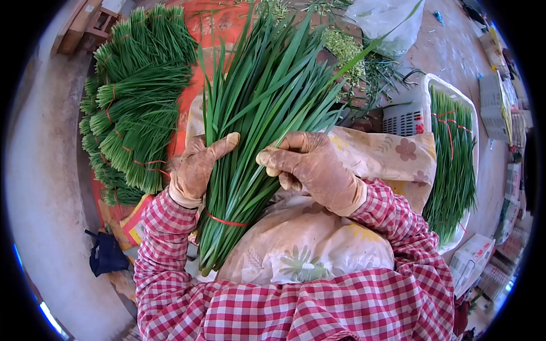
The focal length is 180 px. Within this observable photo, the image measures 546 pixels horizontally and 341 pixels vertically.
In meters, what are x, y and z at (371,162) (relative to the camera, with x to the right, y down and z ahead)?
(0.249, -0.023, 0.383)

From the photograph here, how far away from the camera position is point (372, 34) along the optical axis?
0.457 m

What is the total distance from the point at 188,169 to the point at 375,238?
0.255m

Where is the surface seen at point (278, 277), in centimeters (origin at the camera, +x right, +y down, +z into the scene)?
(0.8, 12.1, 17.3)

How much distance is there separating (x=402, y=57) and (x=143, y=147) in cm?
145.2

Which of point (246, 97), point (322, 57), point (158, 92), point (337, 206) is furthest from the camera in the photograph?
point (158, 92)

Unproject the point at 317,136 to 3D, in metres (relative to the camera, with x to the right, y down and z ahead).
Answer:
(0.055, -0.042, 0.199)

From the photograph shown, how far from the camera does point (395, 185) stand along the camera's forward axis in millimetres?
356

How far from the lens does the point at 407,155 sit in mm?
361

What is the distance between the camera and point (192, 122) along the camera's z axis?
0.957ft

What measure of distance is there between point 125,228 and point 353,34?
1.586m

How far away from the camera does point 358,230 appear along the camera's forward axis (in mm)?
201

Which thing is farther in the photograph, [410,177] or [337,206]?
[410,177]

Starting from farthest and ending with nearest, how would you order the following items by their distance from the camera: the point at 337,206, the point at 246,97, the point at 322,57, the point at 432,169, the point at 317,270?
the point at 322,57
the point at 432,169
the point at 246,97
the point at 337,206
the point at 317,270

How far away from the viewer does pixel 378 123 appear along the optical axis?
0.680 meters

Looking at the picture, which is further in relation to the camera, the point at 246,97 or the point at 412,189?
the point at 412,189

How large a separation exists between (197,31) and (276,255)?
3.433 ft

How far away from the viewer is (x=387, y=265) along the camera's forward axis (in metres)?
0.166

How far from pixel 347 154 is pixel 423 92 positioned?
363 mm

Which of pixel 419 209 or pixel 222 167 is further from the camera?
pixel 419 209

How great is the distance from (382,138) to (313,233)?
1.209 feet

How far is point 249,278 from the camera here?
18.5 cm

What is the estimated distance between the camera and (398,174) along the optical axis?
33.5 centimetres
